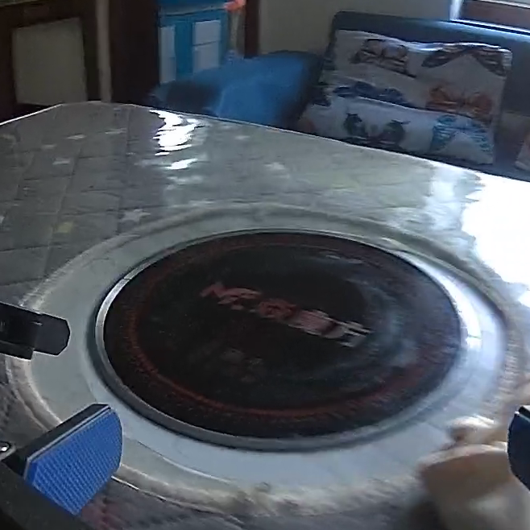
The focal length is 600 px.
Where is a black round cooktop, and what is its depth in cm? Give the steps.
Pixel: (278, 329)
Opposite edges: (101, 340), (462, 340)
Size in pixels = 462 - 101 = 361 px
Real size ≈ 21.2 cm
Distance from the camera = focal length · real size / size in pixels = 600 · 21.2 / 361 = 35.2 cm
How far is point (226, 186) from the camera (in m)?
0.55
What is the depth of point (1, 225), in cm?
46.2
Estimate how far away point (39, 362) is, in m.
0.31
